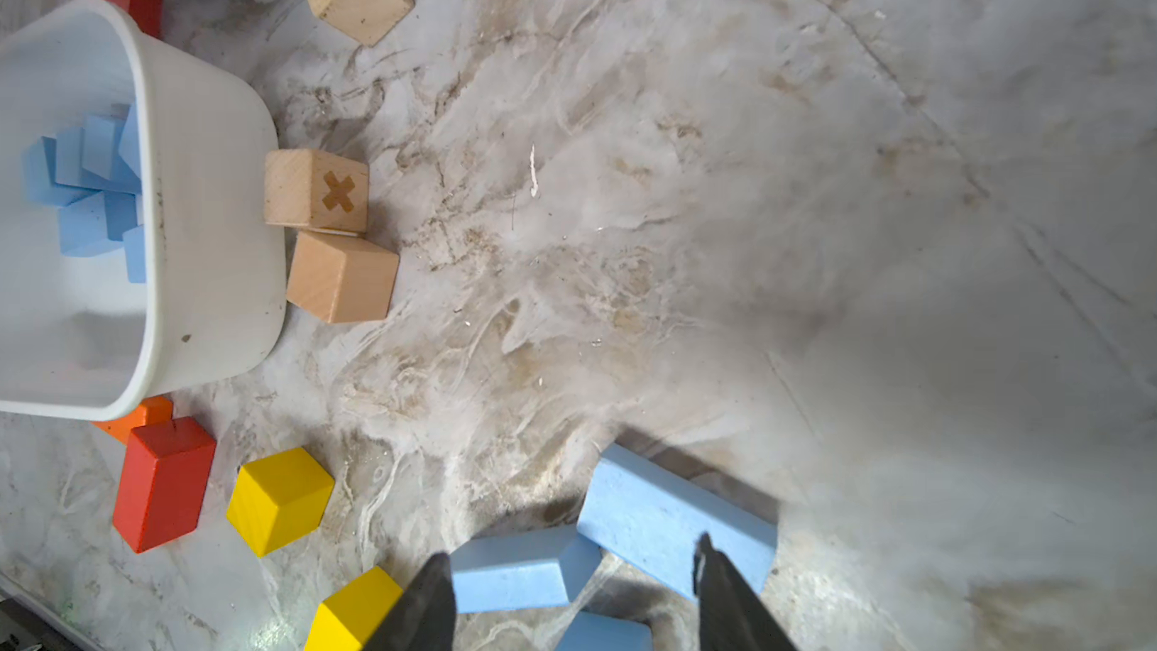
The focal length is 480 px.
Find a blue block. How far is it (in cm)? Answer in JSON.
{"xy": [646, 514], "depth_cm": 15.7}
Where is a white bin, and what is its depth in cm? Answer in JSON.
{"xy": [50, 339], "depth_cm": 31.9}
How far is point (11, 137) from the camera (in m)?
0.29
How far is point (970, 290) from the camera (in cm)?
13.3
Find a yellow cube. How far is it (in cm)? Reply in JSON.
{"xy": [282, 490], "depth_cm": 21.8}
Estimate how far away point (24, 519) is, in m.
0.39
